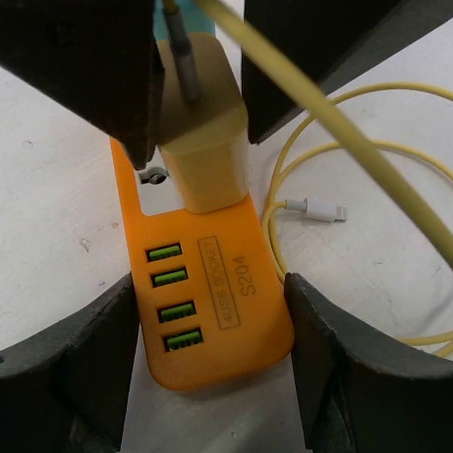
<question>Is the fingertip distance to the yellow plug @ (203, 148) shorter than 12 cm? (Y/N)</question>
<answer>Y.</answer>
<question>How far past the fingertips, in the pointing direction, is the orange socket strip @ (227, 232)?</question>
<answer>0.6 cm.</answer>
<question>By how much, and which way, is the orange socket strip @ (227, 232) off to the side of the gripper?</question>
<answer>0.4 cm to the right.</answer>
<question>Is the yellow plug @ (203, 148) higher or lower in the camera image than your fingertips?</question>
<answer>Higher.</answer>
